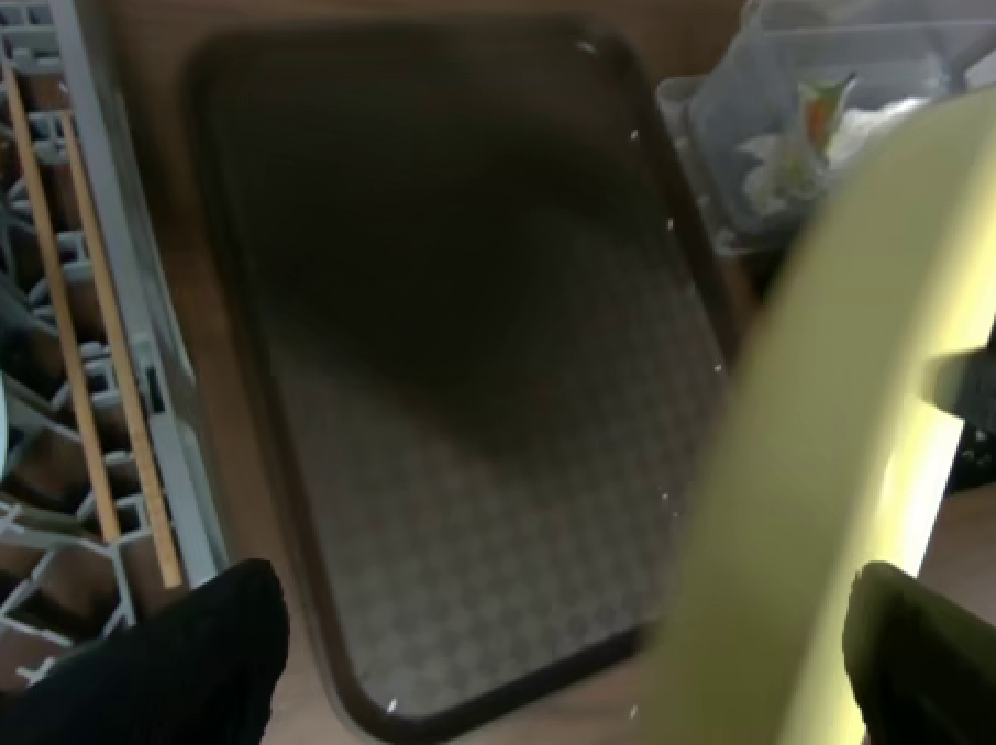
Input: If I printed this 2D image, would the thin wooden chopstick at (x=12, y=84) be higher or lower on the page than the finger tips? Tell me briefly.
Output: In the 2D image, the thin wooden chopstick at (x=12, y=84) appears higher than the finger tips.
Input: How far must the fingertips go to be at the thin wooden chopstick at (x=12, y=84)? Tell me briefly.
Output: About 40.3 cm from the thin wooden chopstick at (x=12, y=84).
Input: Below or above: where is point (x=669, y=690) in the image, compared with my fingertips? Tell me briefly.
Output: Point (x=669, y=690) appears below the fingertips in the image.
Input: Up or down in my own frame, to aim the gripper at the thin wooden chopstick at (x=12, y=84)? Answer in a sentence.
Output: In the end effector's frame, the vertical direction toward the thin wooden chopstick at (x=12, y=84) is up.
